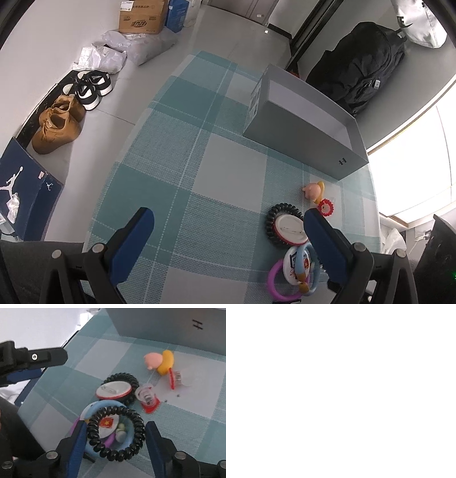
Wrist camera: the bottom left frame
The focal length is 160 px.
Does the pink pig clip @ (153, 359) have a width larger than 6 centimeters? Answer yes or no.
No.

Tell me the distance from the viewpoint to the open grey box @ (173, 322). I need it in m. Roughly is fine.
It's about 0.17 meters away.

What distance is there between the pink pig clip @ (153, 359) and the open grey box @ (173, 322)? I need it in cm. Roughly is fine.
Roughly 5 centimeters in a straight line.

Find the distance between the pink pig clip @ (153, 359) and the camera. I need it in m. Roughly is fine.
Roughly 0.17 meters from the viewpoint.

